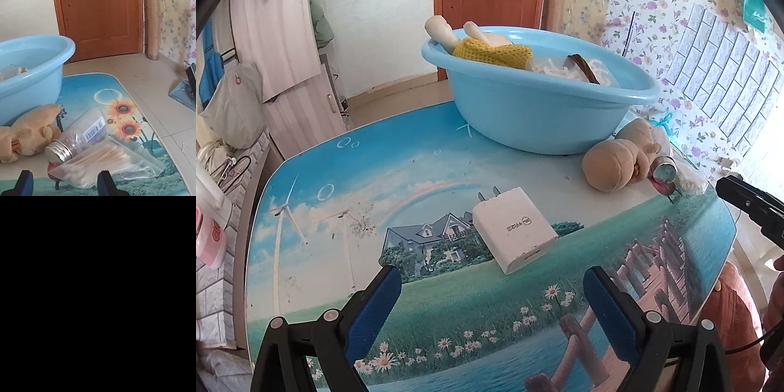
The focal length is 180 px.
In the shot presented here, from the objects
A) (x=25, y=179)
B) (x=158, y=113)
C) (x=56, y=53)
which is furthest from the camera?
(x=158, y=113)

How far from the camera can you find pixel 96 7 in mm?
1614

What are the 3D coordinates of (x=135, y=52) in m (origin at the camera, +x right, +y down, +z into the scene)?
(0.440, -0.521, 2.017)

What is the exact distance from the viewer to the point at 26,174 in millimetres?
98

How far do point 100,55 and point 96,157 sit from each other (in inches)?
70.81

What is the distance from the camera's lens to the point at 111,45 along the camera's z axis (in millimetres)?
1870

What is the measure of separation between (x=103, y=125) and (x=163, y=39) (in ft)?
5.79

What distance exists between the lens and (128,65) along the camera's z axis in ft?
5.73

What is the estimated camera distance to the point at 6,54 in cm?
35.0

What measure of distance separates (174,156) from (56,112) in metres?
0.85

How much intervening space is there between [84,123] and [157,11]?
179.0 cm

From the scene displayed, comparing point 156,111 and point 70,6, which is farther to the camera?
point 70,6

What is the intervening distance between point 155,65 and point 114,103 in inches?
62.84

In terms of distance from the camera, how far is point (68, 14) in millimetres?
1565

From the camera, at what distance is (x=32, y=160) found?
19.8cm

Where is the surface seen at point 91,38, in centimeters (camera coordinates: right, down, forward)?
(-4.7, -59.7, 177.0)

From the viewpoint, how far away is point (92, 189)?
6.61 inches

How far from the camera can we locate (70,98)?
312mm

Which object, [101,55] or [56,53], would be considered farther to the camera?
[101,55]

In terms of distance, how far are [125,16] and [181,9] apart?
59.4cm

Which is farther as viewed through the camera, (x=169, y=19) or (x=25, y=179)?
(x=169, y=19)

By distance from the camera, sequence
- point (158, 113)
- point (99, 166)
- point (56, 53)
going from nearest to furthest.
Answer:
1. point (99, 166)
2. point (56, 53)
3. point (158, 113)

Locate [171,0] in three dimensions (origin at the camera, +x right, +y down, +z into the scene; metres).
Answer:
(0.706, -0.910, 1.416)
